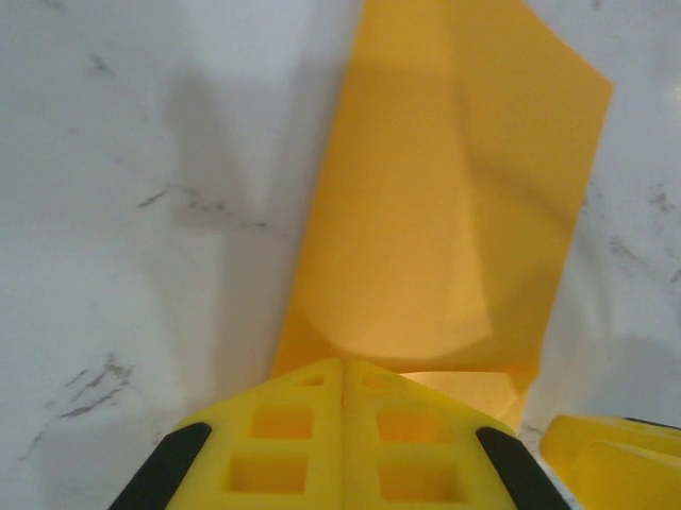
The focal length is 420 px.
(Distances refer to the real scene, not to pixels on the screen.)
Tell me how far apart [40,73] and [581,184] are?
0.479ft

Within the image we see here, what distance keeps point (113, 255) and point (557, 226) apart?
126mm

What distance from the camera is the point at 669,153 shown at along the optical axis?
162 millimetres

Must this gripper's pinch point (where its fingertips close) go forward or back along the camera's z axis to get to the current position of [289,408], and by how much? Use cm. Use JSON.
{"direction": "back", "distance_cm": 2.5}

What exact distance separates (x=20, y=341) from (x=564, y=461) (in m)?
0.15

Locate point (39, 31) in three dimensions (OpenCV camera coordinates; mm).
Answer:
(-46, -34, 64)

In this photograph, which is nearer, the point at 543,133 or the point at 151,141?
the point at 151,141

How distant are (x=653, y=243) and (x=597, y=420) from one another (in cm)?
8.1

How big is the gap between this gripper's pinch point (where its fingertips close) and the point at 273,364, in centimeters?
1.6

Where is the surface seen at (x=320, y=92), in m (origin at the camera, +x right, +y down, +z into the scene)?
(-0.004, -0.034, 0.087)

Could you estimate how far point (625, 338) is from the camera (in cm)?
17.0

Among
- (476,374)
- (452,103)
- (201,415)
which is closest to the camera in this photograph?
(201,415)

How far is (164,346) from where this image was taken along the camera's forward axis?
0.265 ft

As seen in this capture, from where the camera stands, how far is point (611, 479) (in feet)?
0.31

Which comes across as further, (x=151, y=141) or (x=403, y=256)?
(x=403, y=256)

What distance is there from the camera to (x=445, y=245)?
0.11 metres

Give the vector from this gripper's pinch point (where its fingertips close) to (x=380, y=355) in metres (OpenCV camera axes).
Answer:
(0.010, -0.004, 0.011)

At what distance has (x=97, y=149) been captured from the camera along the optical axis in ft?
0.23

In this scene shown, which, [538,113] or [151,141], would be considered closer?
[151,141]

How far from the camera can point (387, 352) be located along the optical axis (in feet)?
0.35

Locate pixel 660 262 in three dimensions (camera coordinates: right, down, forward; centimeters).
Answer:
(13.5, 0.4, 17.4)

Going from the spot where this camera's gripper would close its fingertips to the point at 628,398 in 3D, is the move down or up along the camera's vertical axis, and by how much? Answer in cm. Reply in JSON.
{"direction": "down", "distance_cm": 3.5}

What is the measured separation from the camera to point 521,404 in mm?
141

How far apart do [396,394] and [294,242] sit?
3.8 centimetres

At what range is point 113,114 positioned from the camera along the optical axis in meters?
0.07

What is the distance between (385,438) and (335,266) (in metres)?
0.04

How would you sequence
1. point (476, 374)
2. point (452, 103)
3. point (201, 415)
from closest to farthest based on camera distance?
point (201, 415) < point (452, 103) < point (476, 374)
